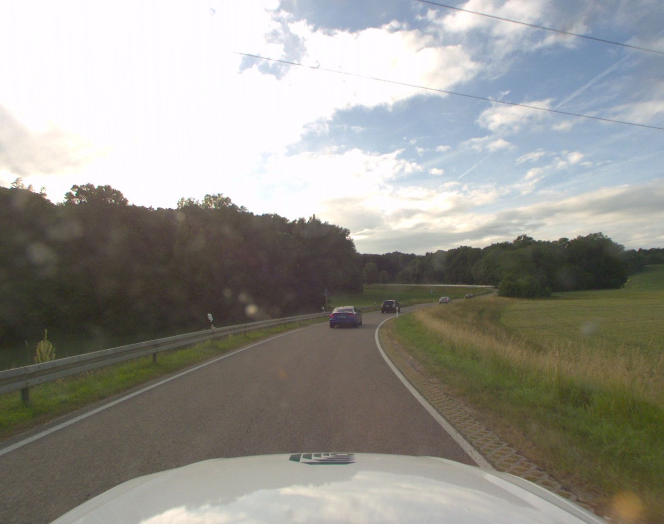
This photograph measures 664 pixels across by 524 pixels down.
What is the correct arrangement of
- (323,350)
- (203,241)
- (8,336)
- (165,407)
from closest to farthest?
(165,407), (323,350), (8,336), (203,241)

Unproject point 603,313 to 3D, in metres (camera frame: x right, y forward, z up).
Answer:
(37.95, 56.86, -7.24)

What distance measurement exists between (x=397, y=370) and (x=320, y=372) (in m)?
1.83

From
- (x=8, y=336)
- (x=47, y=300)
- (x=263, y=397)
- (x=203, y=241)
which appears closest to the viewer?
(x=263, y=397)

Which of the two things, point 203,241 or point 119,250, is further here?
point 203,241

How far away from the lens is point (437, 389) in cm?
723

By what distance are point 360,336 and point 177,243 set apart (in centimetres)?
6204

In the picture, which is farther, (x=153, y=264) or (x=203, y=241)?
(x=203, y=241)

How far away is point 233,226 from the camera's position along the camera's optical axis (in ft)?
238

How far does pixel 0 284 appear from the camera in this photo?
5381cm

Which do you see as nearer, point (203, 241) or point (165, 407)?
point (165, 407)

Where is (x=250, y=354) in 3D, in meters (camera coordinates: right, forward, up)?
(-2.65, 12.46, -2.95)

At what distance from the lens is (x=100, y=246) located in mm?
59196

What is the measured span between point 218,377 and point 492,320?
53.3m

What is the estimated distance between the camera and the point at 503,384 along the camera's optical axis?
7.41 meters

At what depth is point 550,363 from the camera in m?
7.52

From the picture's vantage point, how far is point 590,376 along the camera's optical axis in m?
6.48

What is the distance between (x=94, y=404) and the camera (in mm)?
6026

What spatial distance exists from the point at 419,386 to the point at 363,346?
7.17m

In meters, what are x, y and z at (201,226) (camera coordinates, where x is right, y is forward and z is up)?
(-22.98, 69.21, 5.99)

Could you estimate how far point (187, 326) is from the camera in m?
65.5

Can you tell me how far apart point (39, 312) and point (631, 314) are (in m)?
80.7

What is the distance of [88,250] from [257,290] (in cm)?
2806
